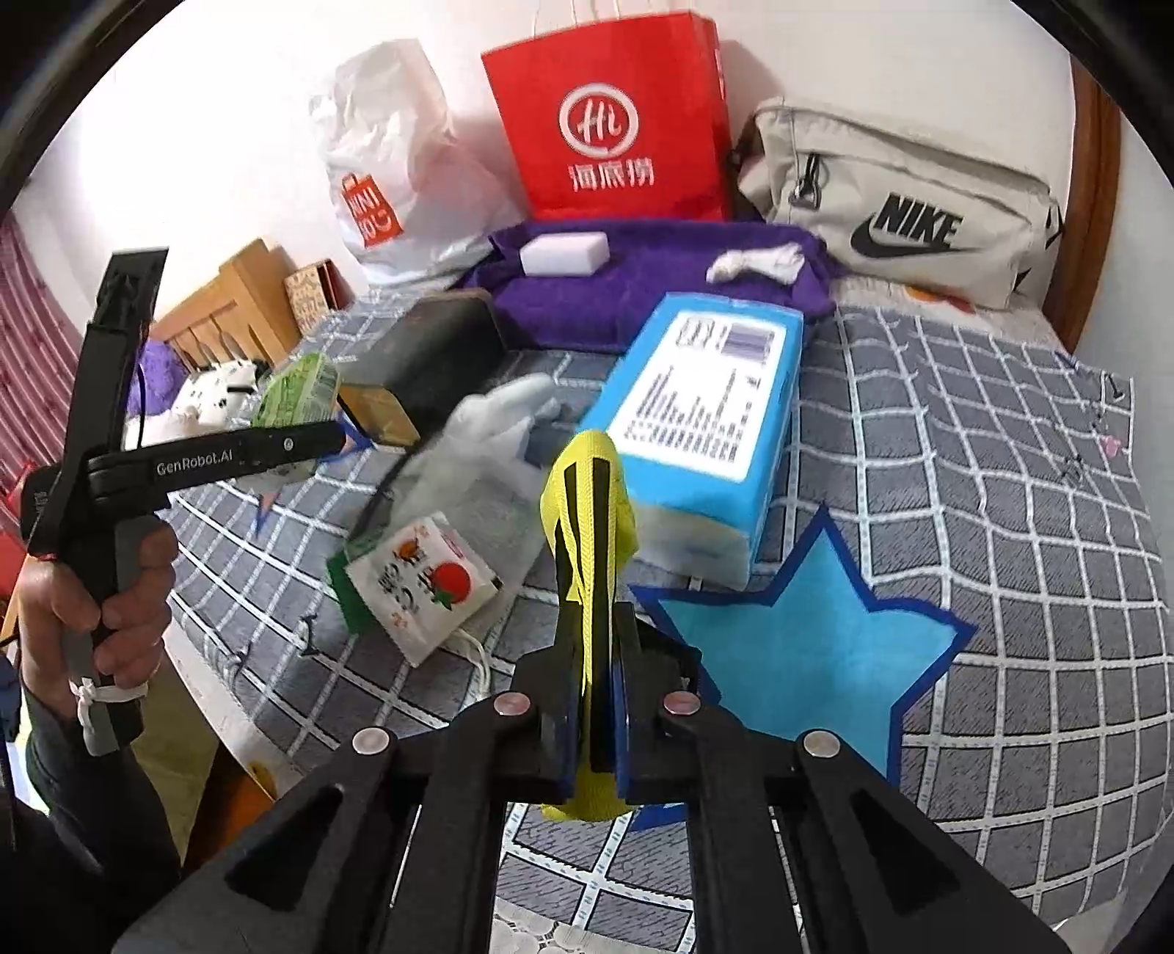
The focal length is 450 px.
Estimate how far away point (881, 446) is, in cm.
22.9
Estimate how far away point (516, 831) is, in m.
0.150
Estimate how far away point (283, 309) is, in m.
0.783
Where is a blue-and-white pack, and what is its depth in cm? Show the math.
Pixel: (695, 409)
Edges: (594, 405), (781, 453)
Size in the image = √((781 − 594)² + (453 − 405)²) = 193 px
Real size ≈ 8.9 cm
Distance = focal length × real size ÷ size in the image = 450 × 8.9 ÷ 193 = 20.8 cm
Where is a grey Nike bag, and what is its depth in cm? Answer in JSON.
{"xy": [902, 203], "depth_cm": 27.7}
